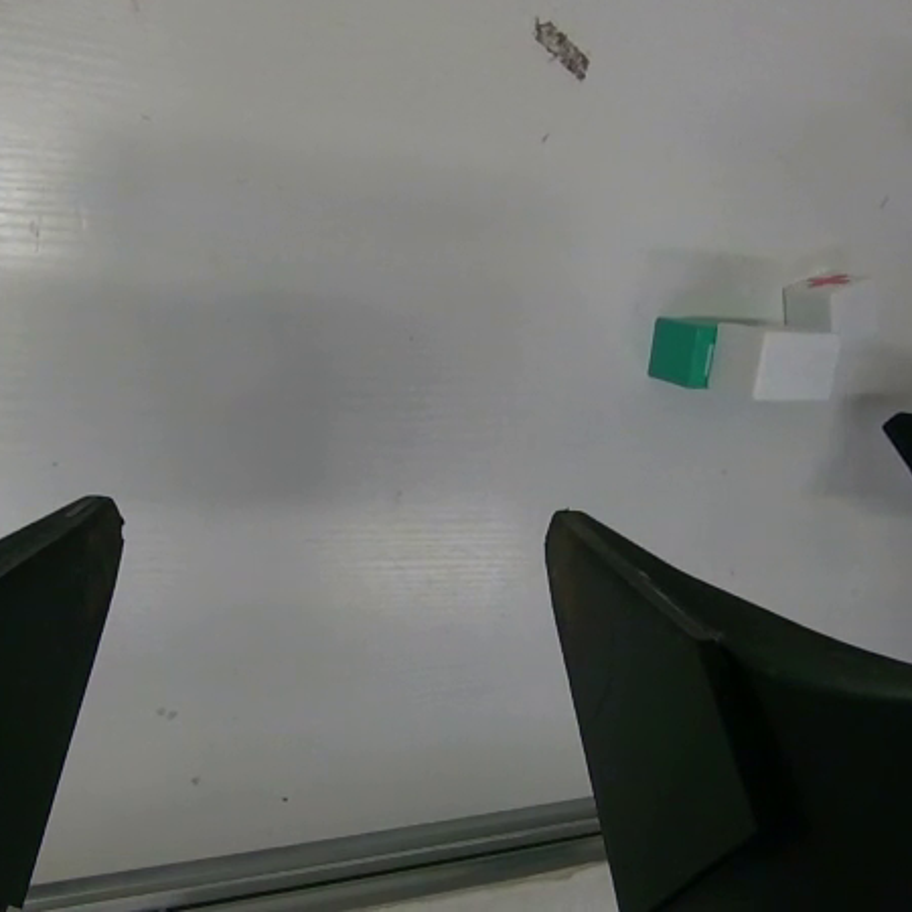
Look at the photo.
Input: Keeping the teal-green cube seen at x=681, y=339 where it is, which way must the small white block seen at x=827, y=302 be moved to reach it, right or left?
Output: left
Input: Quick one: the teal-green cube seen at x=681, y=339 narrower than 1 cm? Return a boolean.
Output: False
